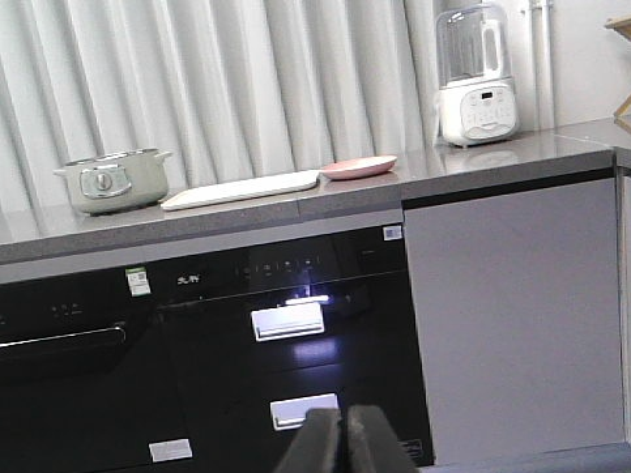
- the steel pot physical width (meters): 0.13
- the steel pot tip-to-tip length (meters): 0.24
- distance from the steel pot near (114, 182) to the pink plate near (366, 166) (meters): 0.62
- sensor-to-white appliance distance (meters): 1.76
